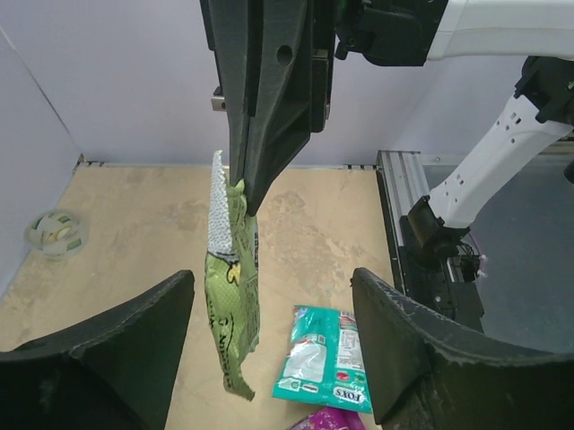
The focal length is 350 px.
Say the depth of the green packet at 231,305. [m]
About 0.121 m.

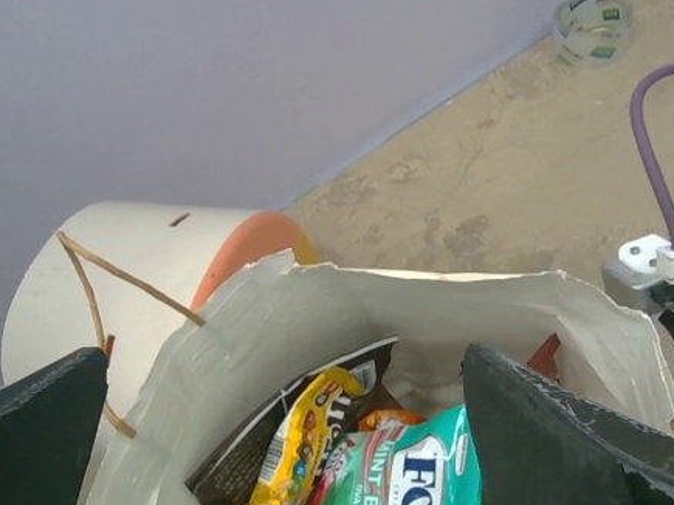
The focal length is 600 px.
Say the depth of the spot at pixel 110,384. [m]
About 0.401 m.

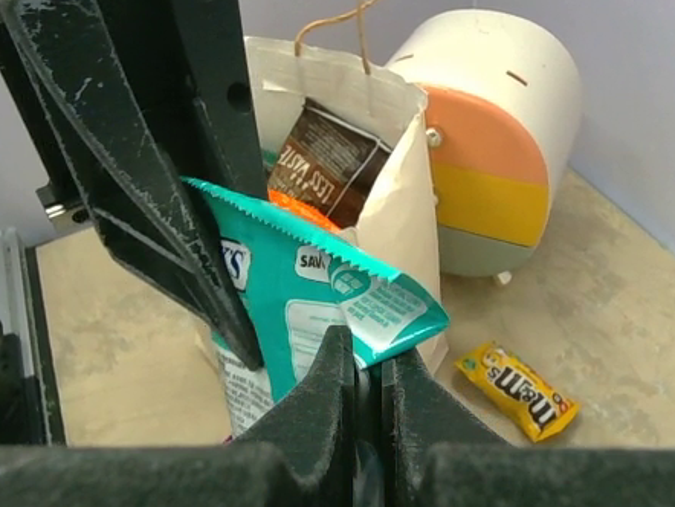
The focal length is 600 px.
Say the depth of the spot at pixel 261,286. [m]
About 0.171 m.

